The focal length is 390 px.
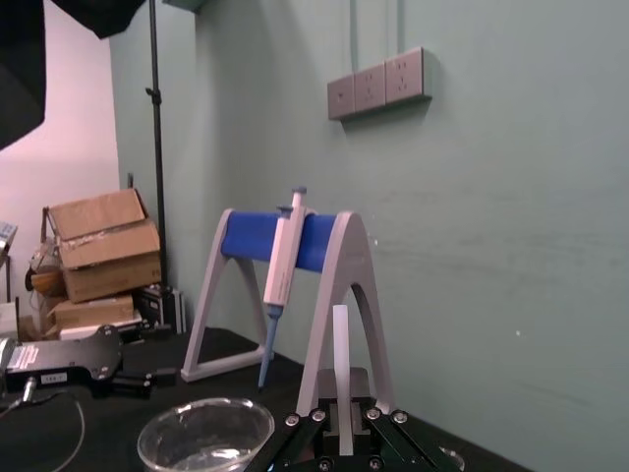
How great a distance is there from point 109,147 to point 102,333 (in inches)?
95.10

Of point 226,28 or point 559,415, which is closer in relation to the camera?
point 559,415

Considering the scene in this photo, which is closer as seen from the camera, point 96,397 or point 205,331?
point 96,397

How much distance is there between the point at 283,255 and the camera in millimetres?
455

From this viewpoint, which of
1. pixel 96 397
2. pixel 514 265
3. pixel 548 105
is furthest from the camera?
pixel 514 265

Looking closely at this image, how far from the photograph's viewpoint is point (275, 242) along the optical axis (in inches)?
18.16

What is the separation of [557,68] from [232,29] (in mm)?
1051

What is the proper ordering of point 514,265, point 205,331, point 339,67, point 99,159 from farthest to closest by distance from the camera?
point 99,159
point 339,67
point 205,331
point 514,265

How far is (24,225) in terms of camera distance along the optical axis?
7.274ft

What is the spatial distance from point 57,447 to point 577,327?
72.1 cm

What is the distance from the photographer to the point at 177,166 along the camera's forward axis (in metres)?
1.71

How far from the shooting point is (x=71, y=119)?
91.06 inches

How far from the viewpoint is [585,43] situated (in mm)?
556

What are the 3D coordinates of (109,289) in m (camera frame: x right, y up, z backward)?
(-0.948, -0.215, -1.746)

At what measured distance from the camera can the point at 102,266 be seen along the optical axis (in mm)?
1708

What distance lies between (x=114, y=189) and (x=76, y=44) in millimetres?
873

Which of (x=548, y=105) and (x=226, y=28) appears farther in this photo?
(x=226, y=28)

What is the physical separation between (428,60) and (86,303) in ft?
5.50

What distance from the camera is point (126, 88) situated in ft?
7.34

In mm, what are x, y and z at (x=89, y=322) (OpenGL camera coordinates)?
(-977, -341, -1642)

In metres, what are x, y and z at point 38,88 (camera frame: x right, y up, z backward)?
(-0.814, 0.449, -1.116)

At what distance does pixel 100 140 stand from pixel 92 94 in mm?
273

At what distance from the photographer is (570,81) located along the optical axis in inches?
22.53
